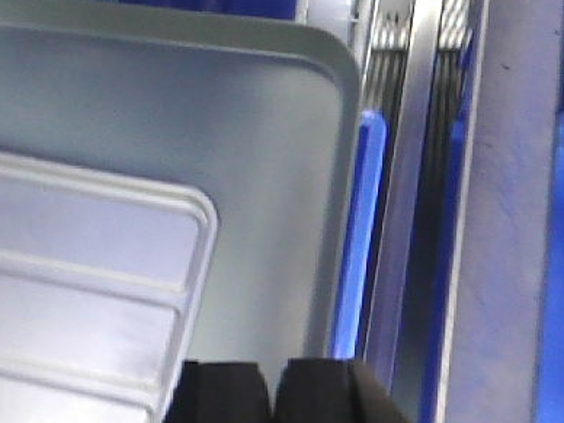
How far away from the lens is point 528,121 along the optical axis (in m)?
0.29

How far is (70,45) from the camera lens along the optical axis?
0.34m

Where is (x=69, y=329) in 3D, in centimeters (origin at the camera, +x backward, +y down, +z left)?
(-29.4, 4.9, 8.8)

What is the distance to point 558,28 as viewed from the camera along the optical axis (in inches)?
12.06

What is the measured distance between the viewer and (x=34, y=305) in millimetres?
299

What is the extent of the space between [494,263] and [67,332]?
0.566 feet

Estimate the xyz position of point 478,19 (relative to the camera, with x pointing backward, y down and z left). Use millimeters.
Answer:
(-315, -83, -85)

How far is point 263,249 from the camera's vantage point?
29.9 centimetres

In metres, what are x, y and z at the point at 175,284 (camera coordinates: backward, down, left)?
(-0.297, 0.030, 0.045)

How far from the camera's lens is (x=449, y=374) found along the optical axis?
266mm

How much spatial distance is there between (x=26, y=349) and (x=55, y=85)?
0.402ft

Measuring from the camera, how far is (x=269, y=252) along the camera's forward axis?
298 mm

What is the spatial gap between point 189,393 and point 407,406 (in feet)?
0.64

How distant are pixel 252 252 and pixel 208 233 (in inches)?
0.82

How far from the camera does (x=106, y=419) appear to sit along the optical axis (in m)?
0.28

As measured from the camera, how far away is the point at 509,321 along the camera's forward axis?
0.876 ft

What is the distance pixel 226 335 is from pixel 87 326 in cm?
5.8

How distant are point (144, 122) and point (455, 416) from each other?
0.594 ft
